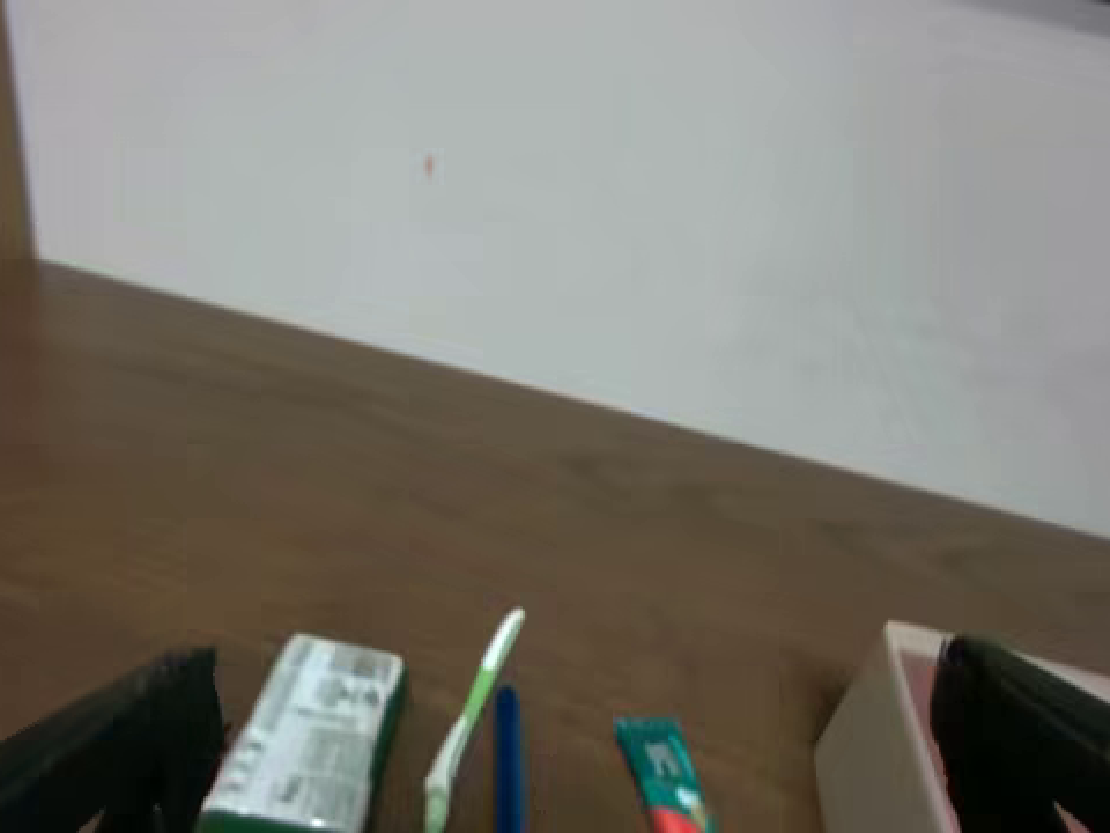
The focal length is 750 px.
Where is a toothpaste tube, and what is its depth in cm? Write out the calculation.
Location: (653, 743)
Edges: (638, 787), (692, 765)
Apparent size = √((692 - 638)² + (787 - 765)²) = 58 px
Real size ≈ 2.7 cm
Distance from the camera = focal length · real size / apparent size = 750 · 2.7 / 58 = 34.9 cm
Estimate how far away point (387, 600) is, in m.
0.408
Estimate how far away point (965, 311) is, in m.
0.579
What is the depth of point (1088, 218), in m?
0.537
